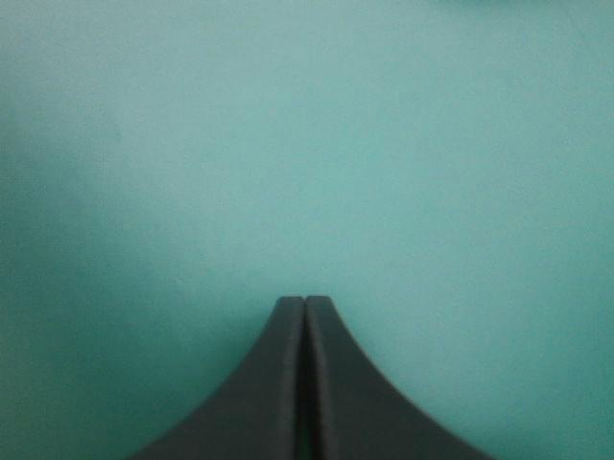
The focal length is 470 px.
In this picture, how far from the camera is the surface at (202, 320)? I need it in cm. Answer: Estimated at 12.5 cm.
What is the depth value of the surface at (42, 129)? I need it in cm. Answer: The surface at (42, 129) sits about 14.0 cm away.
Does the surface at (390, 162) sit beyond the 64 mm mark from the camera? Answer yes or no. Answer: Yes
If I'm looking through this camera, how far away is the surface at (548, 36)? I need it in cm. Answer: Close to 14.8 cm.
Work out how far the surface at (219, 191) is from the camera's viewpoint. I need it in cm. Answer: About 13.5 cm from the camera.
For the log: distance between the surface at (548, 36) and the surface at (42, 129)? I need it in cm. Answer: Estimated: 15.5 cm.
